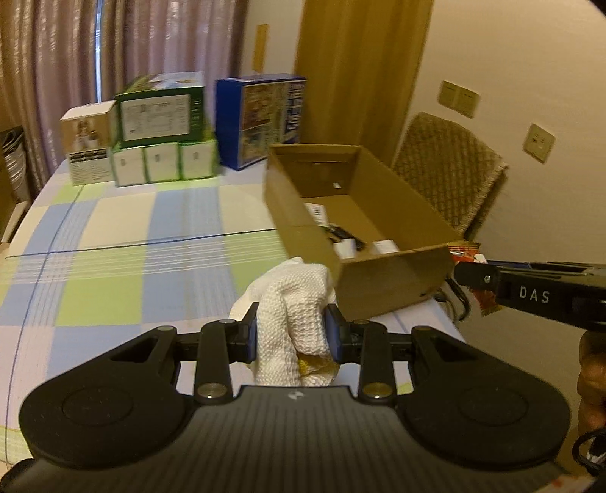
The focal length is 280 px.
* **the white cloth @ (x=292, y=303) camera depth:** 131 millimetres
* **the checked table @ (x=152, y=235) camera depth:** 474 millimetres
* **the woven chair @ (x=451, y=170) camera depth:** 795 millimetres
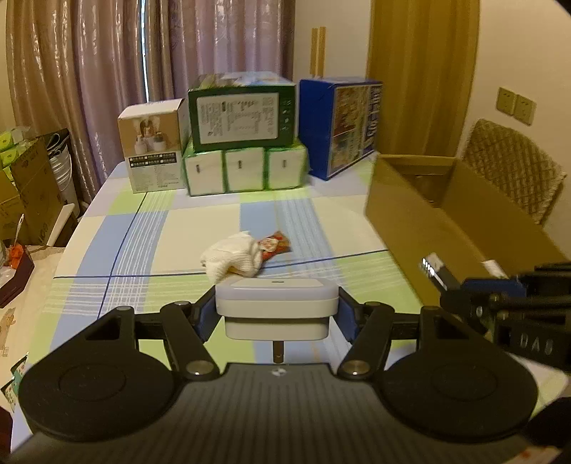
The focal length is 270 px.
* **the white plug adapter @ (x=276, y=307) camera depth:** 119 millimetres
* **point (x=93, y=241) camera depth:** 417 millimetres
* **point (x=246, y=338) camera depth:** 124 millimetres
